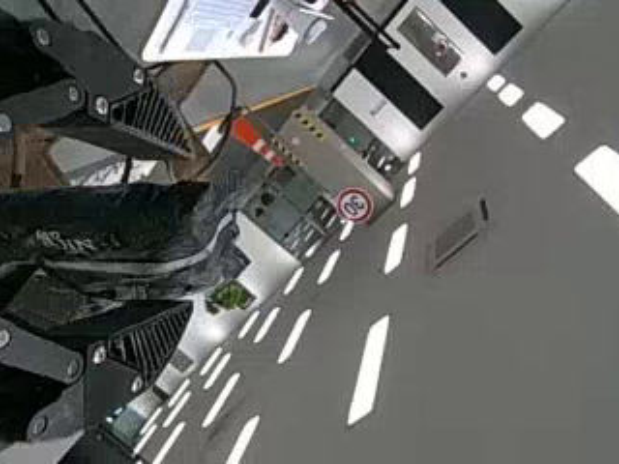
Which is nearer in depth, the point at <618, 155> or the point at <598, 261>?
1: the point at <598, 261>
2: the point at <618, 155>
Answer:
1
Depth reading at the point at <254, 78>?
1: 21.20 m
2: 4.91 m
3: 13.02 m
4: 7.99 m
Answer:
2
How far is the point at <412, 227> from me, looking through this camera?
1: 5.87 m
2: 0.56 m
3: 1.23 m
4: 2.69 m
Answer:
1
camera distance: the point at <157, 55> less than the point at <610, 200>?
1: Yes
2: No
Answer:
1
